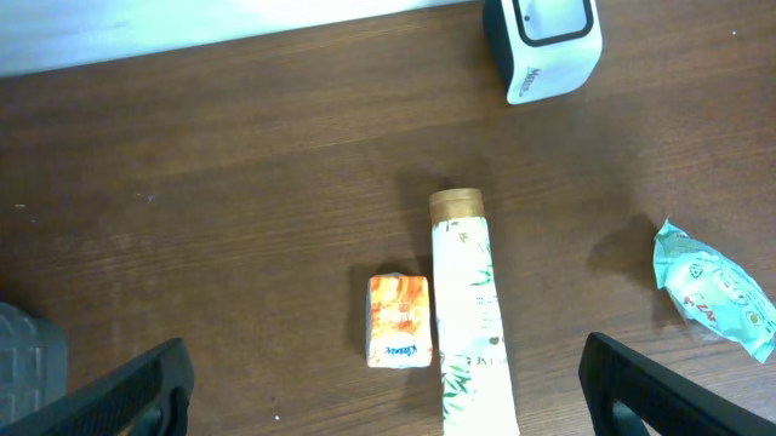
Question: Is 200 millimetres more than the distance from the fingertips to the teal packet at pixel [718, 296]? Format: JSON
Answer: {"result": false}

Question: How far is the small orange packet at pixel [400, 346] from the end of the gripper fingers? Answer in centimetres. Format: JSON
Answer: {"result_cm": 24.9}

